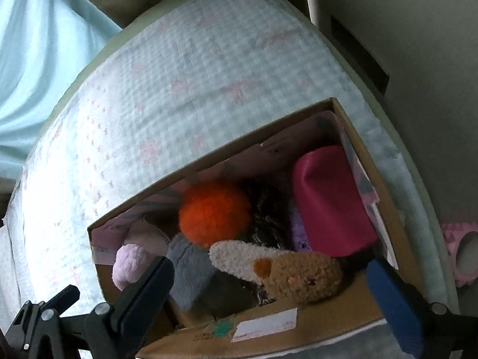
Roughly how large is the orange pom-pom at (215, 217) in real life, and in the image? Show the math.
Physical span ≈ 5.9 cm
Edge pixels: (204, 180), (222, 240)
Apparent span = √((222 - 204)² + (240 - 180)²) = 63 px
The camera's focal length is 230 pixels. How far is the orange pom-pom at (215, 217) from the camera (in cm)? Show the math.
Depth = focal length · physical span / apparent span = 230 · 5.9 / 63 = 21.5 cm
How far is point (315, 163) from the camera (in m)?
0.19
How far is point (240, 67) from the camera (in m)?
0.30
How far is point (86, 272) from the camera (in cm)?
35.5
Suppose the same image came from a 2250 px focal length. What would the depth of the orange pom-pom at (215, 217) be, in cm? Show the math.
Depth = focal length · physical span / apparent span = 2250 · 5.9 / 63 = 210.7 cm
